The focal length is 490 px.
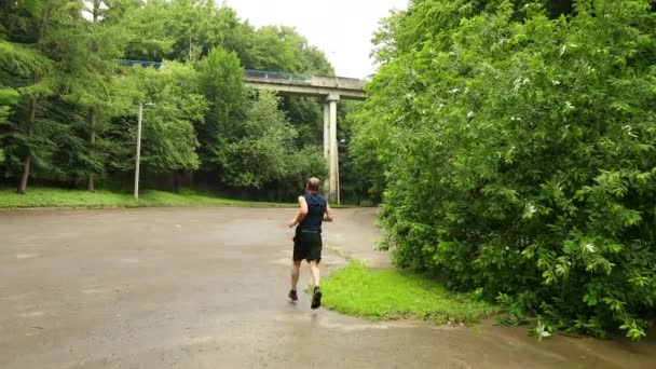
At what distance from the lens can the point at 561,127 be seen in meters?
6.56

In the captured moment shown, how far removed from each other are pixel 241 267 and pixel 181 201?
1074 inches

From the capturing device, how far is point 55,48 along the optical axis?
90.6ft

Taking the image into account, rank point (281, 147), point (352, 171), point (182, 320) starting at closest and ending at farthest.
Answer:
point (182, 320)
point (281, 147)
point (352, 171)

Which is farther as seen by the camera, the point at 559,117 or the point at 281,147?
the point at 281,147

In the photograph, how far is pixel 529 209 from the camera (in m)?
6.16

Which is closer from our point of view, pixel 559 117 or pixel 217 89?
pixel 559 117

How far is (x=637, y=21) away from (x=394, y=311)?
17.5 feet

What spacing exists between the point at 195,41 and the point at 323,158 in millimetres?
21283

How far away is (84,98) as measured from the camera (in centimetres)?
2786

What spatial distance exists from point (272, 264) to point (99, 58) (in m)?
24.3

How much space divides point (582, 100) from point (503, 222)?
2.12m

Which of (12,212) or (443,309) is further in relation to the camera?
(12,212)

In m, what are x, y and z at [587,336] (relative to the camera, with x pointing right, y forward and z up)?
(3.37, 6.35, -1.97)

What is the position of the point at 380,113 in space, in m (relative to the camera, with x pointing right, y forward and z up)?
(1.15, 10.72, 1.55)

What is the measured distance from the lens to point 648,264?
609 centimetres

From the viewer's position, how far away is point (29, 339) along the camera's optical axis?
553 centimetres

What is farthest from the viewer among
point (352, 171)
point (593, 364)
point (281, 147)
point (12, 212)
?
point (352, 171)

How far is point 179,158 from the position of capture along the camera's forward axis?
36.5m

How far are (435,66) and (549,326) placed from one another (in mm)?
5147

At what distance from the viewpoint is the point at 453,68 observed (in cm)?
888

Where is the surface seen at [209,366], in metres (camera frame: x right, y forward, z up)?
(-1.16, 4.80, -1.79)

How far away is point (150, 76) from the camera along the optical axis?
35469 mm
